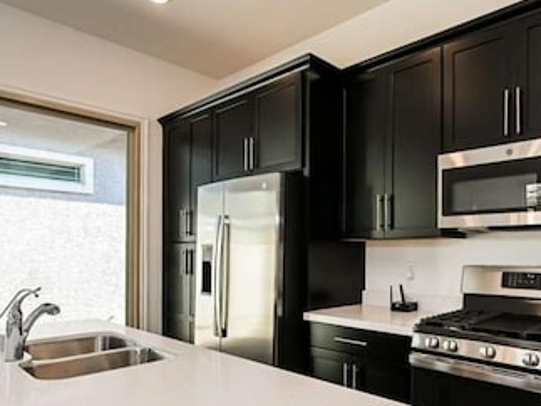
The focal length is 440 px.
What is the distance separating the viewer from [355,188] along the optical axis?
8.86 feet

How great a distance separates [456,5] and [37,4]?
2.64 metres

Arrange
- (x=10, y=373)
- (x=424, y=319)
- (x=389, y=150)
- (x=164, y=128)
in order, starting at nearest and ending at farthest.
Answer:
1. (x=10, y=373)
2. (x=424, y=319)
3. (x=389, y=150)
4. (x=164, y=128)

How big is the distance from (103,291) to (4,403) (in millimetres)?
2532

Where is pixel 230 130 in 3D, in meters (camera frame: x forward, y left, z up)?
(3.28, 0.26, 0.50)

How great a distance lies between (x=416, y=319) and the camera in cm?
222

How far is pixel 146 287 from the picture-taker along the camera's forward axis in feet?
12.1

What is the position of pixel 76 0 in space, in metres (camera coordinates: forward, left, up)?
(3.13, 1.20, 1.25)

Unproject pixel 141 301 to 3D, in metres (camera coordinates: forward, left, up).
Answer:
(3.67, 1.03, -0.82)

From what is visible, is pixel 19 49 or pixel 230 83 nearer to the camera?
pixel 19 49

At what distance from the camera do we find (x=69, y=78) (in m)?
3.47

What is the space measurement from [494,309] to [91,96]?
3154 mm

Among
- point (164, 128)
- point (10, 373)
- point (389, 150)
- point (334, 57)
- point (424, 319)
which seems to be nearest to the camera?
point (10, 373)

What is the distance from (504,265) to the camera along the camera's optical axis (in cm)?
220

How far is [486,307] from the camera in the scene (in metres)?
2.21

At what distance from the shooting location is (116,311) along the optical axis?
3636 millimetres

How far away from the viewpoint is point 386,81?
259 cm

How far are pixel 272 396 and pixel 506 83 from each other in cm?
180

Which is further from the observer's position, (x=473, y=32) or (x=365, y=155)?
(x=365, y=155)

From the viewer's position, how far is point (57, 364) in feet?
5.62

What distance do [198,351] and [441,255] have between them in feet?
5.17

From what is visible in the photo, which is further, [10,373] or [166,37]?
[166,37]

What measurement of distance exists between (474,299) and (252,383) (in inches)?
61.8
